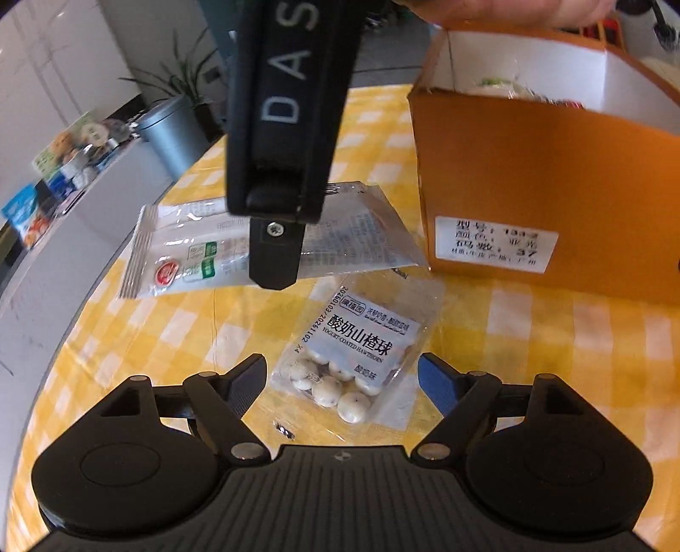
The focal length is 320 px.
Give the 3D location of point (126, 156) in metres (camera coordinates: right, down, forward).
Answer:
(-0.952, -0.567, 1.088)

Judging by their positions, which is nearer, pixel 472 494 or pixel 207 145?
pixel 472 494

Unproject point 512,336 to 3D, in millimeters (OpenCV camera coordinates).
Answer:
(83, 26, 136)

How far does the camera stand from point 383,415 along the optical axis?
13.1cm

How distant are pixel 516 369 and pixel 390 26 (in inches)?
169.29

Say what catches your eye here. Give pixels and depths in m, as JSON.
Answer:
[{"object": "orange cardboard box", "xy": [531, 178], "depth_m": 0.106}]

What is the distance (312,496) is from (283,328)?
12.9 centimetres

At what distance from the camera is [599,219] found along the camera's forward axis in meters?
0.104

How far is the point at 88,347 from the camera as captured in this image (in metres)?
0.210

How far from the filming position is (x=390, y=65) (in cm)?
179.4

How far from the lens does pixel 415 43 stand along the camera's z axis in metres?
2.169

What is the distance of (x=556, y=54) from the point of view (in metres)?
0.224

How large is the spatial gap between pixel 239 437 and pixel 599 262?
170 mm

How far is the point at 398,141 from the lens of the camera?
271mm

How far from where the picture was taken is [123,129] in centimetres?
116.6

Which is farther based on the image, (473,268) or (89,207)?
(89,207)

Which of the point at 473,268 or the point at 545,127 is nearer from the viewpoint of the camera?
the point at 545,127

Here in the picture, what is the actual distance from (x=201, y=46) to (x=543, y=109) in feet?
7.557
